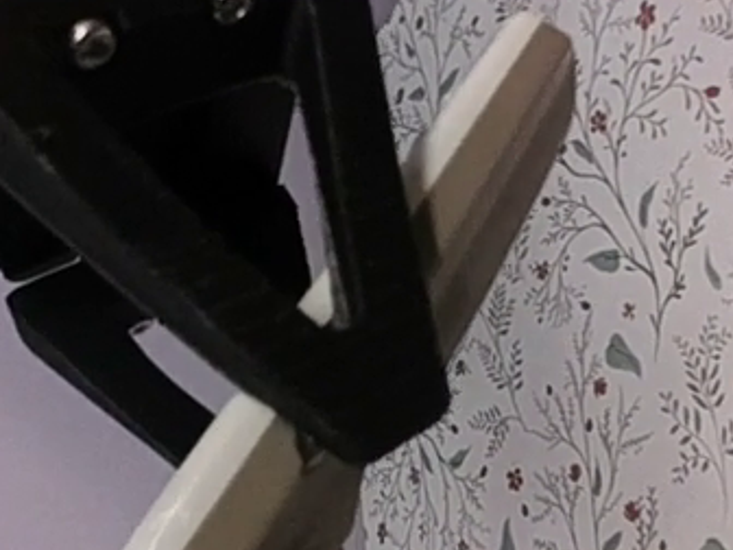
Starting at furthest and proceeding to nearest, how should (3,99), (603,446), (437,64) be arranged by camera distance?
(437,64), (603,446), (3,99)

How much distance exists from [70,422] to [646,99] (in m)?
0.526

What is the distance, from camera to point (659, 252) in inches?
15.79

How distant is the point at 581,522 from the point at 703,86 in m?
0.265

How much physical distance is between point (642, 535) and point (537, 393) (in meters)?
0.129

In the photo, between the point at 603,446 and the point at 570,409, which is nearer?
the point at 603,446

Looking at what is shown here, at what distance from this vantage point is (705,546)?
1.116 feet

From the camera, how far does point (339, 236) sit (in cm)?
9.4

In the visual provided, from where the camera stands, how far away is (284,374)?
0.083 m

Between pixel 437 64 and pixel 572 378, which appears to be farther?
pixel 437 64

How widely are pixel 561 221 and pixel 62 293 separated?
1.278 ft

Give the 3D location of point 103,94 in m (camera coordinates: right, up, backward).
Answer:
(-0.035, 0.024, -0.094)

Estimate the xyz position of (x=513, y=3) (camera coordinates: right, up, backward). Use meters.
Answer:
(0.118, 0.213, -0.555)

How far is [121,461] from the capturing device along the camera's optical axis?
2.022 feet

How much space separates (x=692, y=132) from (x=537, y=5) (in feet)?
0.632

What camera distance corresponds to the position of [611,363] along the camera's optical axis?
425mm

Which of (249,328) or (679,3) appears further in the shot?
(679,3)

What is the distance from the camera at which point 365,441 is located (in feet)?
0.276

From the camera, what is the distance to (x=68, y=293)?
0.145 m

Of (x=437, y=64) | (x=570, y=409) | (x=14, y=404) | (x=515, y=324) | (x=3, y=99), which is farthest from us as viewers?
(x=437, y=64)

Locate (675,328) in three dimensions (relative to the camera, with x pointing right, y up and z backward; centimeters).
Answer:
(16.9, -2.9, -38.5)

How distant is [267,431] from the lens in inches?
3.34
